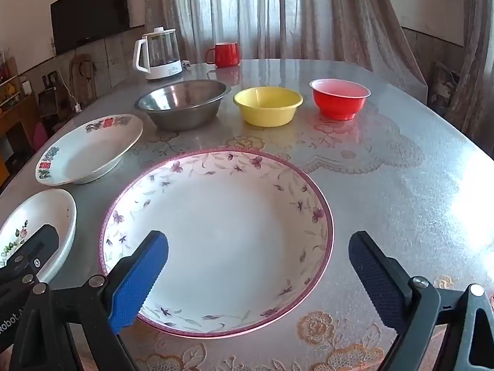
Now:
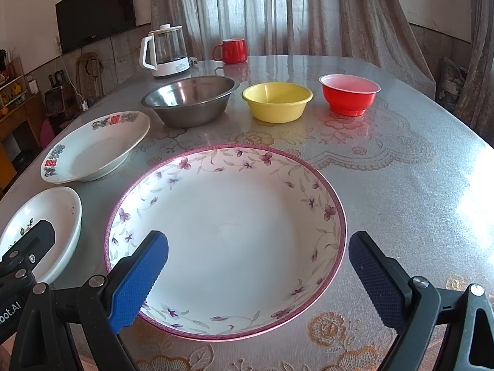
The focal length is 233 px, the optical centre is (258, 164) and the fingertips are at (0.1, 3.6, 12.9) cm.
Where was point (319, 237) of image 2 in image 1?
[307, 239]
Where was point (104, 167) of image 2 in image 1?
[98, 169]
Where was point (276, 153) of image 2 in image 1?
[266, 157]
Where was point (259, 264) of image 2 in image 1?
[249, 265]
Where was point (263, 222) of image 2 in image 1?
[253, 224]
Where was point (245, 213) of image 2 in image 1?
[236, 216]
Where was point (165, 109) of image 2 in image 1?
[158, 113]
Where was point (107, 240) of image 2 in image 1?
[102, 242]
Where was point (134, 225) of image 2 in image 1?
[127, 226]
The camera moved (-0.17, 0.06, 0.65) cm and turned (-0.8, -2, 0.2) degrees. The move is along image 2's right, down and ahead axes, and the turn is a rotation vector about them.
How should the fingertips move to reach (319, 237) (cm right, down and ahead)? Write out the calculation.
In image 1: (307, 239)
Lens distortion: small
Without the rotation = (307, 239) rotated by (0.8, 2, -0.2) degrees = (316, 236)
Shift in x = 316 - 319 = -3 px, too small to triangulate
Depth by eye ≈ 17.7 cm
Right of the camera ≈ 4.9 cm
Down from the camera ≈ 5.9 cm
Offset = (right, down, depth) - fingertips = (4.9, 5.9, 17.7) - (0.1, 3.6, 12.9) = (4.8, 2.3, 4.8) cm
Between the fingers? no
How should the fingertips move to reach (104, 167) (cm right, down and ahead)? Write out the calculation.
In image 1: (98, 169)
Lens distortion: too large to triangulate
Depth by eye ≈ 24.0 cm
Right of the camera ≈ -18.8 cm
Down from the camera ≈ 0.3 cm
Offset = (right, down, depth) - fingertips = (-18.8, 0.3, 24.0) - (0.1, 3.6, 12.9) = (-18.9, -3.3, 11.1) cm
Between the fingers? no
